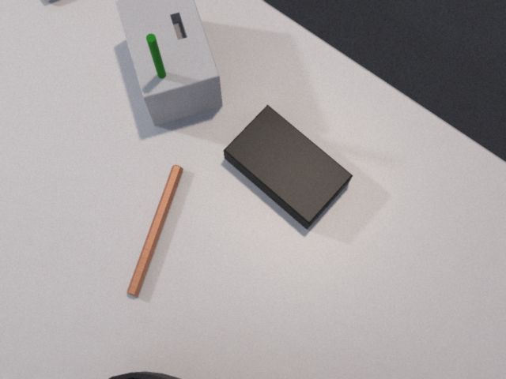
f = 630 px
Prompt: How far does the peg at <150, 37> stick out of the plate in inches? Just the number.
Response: 1.6

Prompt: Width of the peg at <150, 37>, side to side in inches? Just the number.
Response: 0.2

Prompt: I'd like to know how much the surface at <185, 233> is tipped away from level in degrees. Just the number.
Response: 0

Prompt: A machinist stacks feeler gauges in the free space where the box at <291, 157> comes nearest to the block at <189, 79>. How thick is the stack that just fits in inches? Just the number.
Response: 0.9

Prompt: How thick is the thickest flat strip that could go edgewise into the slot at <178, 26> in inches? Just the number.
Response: 0.2

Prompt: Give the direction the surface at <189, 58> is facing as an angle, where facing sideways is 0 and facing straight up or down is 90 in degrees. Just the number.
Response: 90

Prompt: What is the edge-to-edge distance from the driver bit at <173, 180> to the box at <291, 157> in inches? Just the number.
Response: 1.0

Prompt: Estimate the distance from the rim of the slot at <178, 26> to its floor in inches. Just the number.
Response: 0.4

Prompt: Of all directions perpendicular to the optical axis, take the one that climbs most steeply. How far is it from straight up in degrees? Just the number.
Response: 74

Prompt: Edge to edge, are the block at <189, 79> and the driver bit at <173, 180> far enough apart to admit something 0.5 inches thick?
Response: yes

